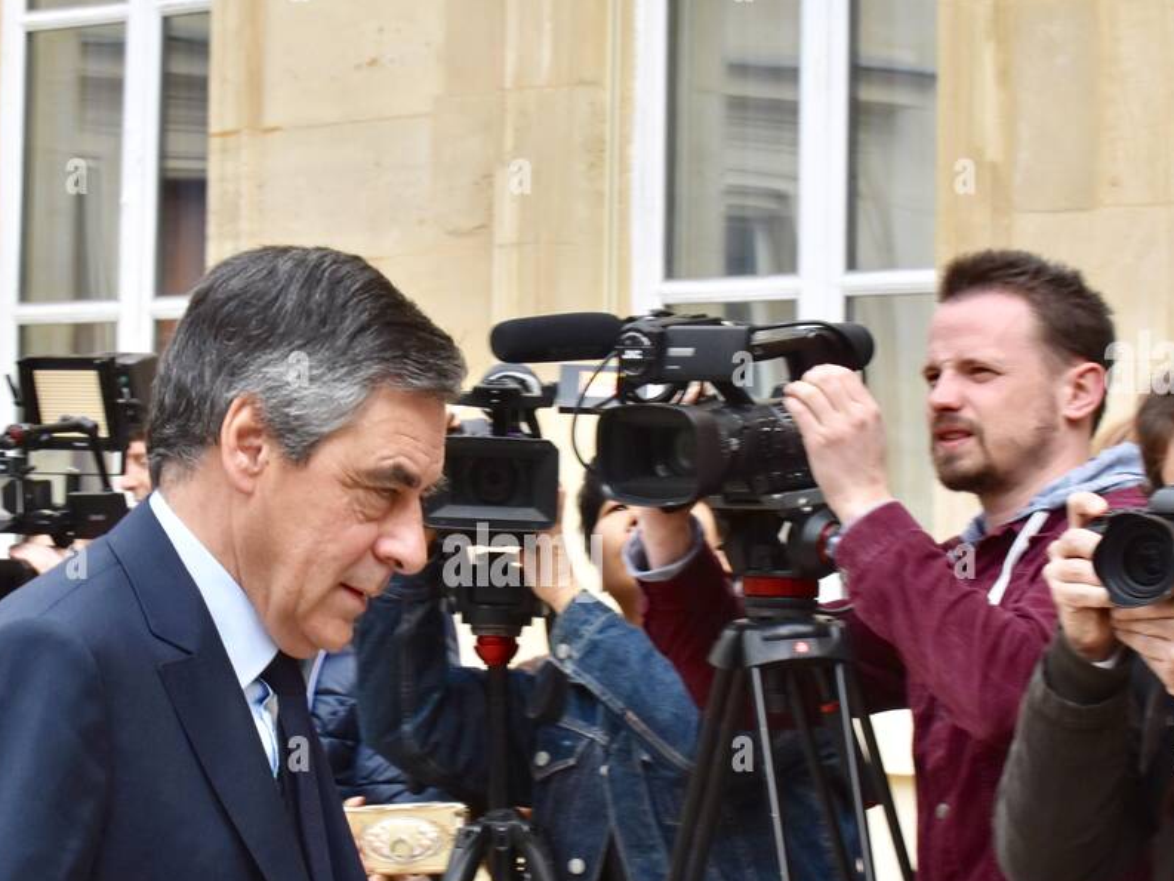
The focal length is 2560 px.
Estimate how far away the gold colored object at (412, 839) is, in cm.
450.4
